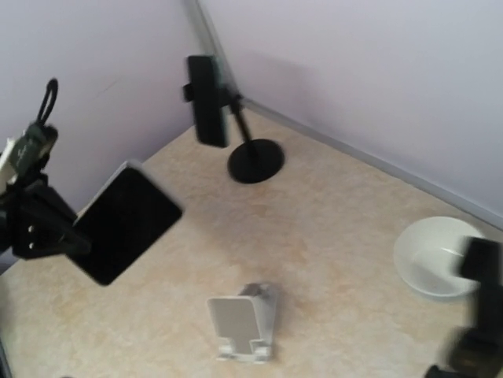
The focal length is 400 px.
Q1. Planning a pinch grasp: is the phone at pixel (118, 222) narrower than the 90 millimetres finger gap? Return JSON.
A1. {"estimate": true}

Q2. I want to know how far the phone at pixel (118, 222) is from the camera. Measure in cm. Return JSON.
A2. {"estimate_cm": 36.8}

